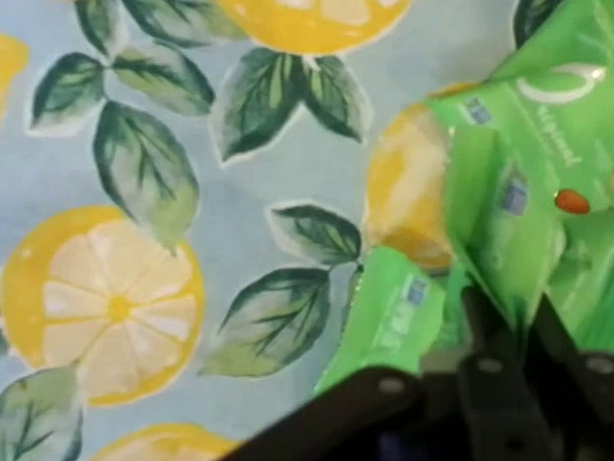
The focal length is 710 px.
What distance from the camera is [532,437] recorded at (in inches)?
3.77

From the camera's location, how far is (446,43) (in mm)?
266

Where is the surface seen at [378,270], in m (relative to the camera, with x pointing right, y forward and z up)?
(0.027, 0.260, -0.015)

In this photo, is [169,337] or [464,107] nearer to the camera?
[464,107]

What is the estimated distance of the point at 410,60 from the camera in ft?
0.874

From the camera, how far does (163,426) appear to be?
0.290 m

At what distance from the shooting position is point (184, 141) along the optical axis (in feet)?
0.881

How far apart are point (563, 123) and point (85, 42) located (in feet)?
0.567

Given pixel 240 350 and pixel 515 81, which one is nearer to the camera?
pixel 515 81

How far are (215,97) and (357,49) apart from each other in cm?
5.5

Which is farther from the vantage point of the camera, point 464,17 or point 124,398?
point 124,398

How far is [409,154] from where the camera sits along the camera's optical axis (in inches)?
10.76

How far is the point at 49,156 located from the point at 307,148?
0.093 meters

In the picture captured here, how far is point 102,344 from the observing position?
0.282m

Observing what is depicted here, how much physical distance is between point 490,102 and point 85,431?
0.201 m

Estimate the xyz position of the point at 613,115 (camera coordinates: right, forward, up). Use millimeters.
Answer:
(114, 255, 43)

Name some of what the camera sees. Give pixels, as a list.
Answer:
- green packet [502,234]

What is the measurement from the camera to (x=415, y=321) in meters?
0.259
